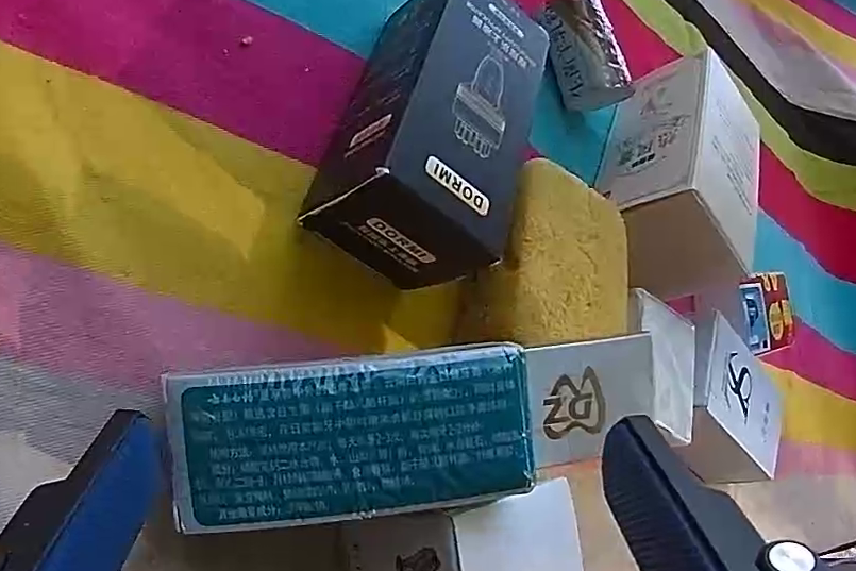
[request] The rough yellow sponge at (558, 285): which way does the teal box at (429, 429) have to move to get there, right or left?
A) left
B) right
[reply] B) right
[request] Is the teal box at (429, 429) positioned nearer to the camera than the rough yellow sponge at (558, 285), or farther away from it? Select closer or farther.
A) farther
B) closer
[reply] B) closer
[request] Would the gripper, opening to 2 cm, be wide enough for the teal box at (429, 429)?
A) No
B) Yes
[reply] A) No
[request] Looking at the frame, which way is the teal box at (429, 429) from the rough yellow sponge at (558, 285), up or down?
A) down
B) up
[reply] A) down
